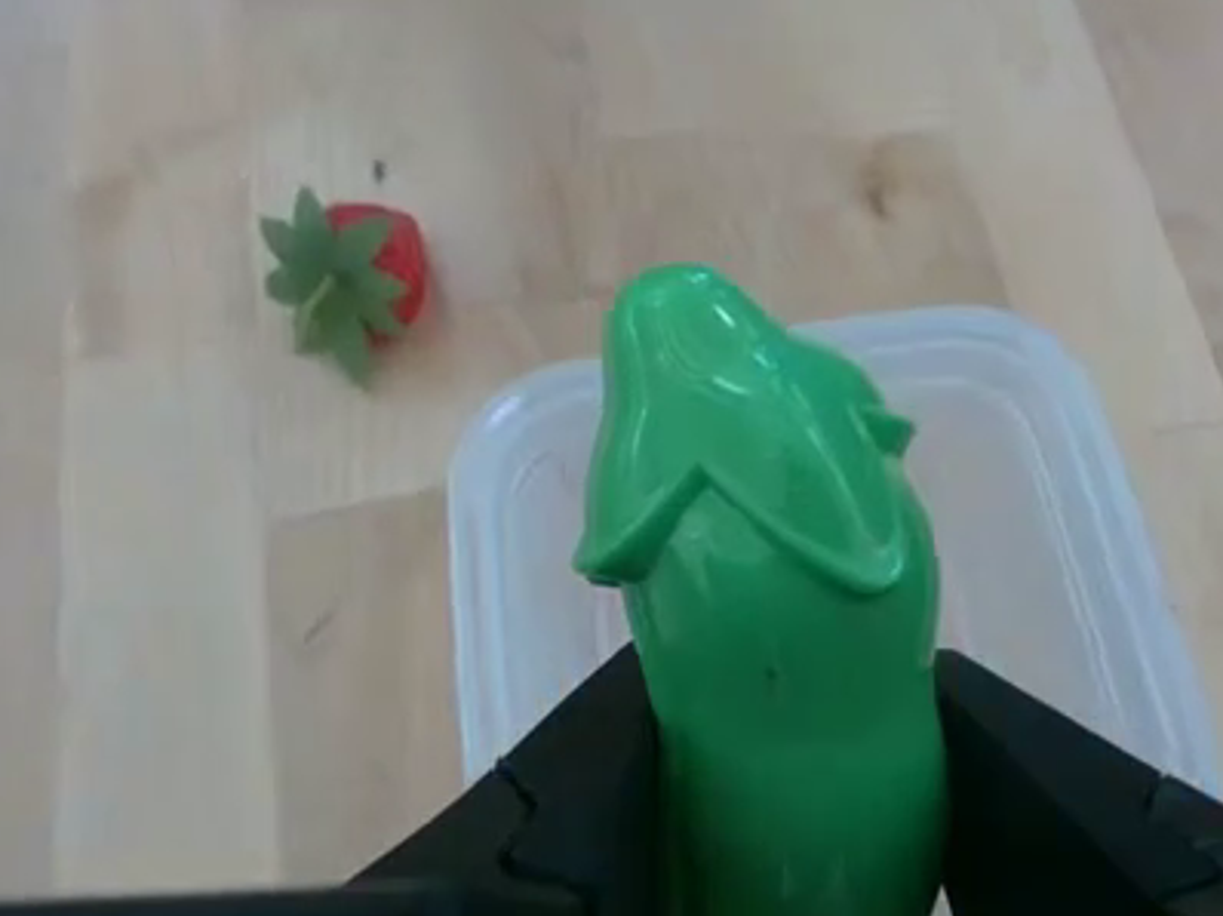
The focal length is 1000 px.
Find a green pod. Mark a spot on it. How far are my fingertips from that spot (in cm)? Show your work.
Where the fingertips would meet: pixel (812, 703), depth ≈ 11.0 cm
Green pod: pixel (757, 659), depth ≈ 8.6 cm
Ahead = object depth - fingertip depth = 8.6 - 11.0 = -2.4 cm
Right of the fingertips ≈ -0.7 cm
Down from the fingertips ≈ -0.8 cm
Straight-line distance = sqrt(ahead^2 + right^2 + down^2) = sqrt((-2.4)^2 + (-0.7)^2 + (-0.8)^2) = 2.6 cm
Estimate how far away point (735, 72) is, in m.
0.282
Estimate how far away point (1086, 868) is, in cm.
6.8
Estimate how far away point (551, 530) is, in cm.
19.3
